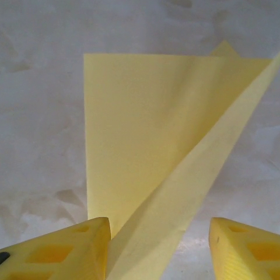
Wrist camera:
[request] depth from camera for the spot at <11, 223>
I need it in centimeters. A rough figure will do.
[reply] 13cm
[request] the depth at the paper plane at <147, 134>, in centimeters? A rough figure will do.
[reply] 12cm
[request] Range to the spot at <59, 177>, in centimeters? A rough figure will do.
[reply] 12cm
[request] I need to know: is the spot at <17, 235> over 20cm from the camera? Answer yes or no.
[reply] no
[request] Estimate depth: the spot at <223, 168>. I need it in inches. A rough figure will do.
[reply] 5in
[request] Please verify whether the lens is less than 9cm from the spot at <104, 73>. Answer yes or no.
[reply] no
